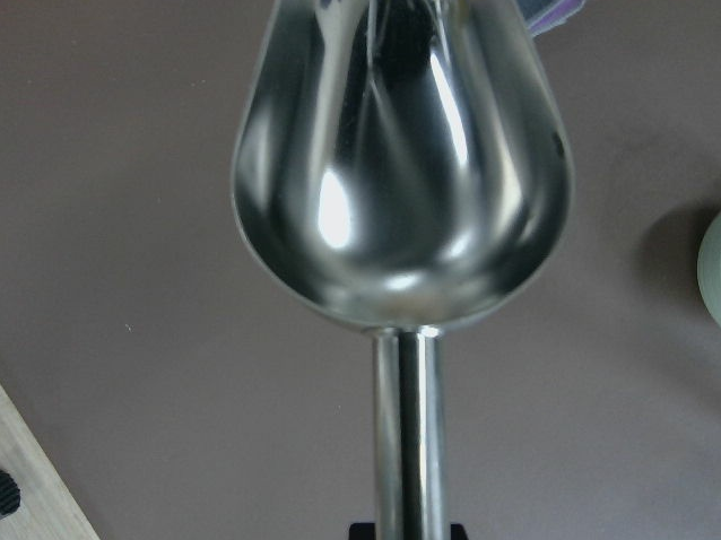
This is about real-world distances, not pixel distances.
The spot at (470, 268) and the spot at (211, 227) are 28.1 centimeters apart.
How much farther the spot at (67, 192) is than the spot at (470, 268) from the camera: 23.9 centimeters.
The spot at (211, 227) appears at a camera distance of 37.8 centimeters.
The spot at (309, 320) sits 37.9 centimeters from the camera.
